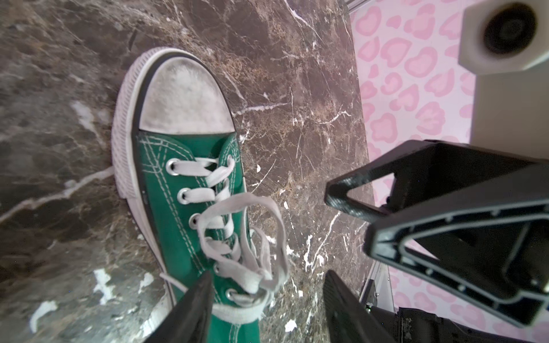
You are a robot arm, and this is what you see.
Q: To move the sneaker farther from the middle of the picture, which way would it have to go, left or right?
A: left
Q: Is the sneaker closer to the right or left edge of the photo?
A: left
Q: Tapping the scuffed white toe cap at (186, 107) on its right edge sends it which way, toward the centre or away from the centre of the image?
A: away from the centre
